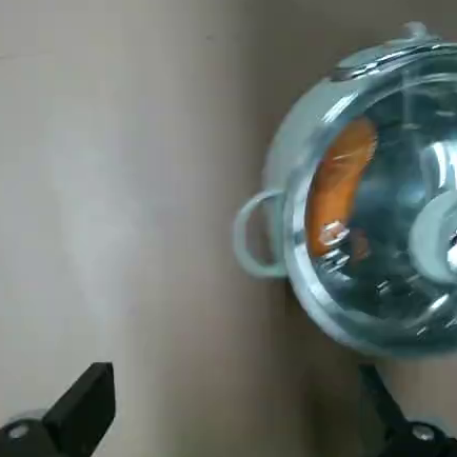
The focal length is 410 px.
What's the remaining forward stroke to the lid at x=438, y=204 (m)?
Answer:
Roughly 0.131 m.
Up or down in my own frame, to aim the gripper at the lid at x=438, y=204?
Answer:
Shift up.
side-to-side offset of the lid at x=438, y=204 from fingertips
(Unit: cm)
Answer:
12.8 cm right, roughly.
